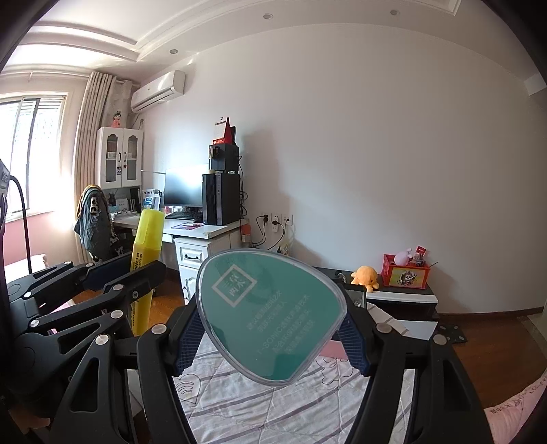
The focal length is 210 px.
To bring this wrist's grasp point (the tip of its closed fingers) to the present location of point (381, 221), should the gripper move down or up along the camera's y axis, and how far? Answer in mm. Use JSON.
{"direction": "up", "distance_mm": 129}

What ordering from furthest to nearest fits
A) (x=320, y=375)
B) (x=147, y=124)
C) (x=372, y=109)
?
(x=147, y=124) → (x=372, y=109) → (x=320, y=375)

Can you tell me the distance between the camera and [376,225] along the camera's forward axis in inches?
54.98

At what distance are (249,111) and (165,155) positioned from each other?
1.043 m

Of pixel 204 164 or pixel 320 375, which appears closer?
pixel 320 375

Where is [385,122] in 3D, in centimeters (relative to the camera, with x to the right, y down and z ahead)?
(84.9, -81.7, 122.1)

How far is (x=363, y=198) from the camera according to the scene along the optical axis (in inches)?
54.91

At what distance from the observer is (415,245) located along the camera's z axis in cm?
130.7

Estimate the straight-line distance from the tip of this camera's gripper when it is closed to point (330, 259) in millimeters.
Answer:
1518

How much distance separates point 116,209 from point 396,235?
277.8 cm

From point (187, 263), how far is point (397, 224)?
1517 millimetres

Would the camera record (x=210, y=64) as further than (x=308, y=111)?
Yes

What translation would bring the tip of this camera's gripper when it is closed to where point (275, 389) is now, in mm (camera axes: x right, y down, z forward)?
(8, 224, 153)

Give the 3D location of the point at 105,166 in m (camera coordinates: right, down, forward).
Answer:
(-1.763, -0.720, 1.663)

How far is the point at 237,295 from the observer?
0.093 m

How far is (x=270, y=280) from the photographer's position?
0.097 meters

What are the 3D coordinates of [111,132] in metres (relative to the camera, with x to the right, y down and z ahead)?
(-1.741, -1.125, 1.628)

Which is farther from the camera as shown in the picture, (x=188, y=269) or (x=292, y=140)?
(x=292, y=140)

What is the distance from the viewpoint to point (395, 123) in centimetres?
119.4

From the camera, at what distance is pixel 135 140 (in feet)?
6.471

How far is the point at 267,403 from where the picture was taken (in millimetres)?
253

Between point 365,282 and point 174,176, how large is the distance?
70.09 inches

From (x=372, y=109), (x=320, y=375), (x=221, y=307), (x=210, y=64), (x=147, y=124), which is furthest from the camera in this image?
(x=147, y=124)

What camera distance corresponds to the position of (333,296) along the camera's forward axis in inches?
3.55

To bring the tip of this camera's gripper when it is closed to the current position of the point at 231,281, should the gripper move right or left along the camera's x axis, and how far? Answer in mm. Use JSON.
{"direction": "left", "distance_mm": 19}

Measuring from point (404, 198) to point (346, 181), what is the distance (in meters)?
0.459

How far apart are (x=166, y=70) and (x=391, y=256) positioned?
3.134 m
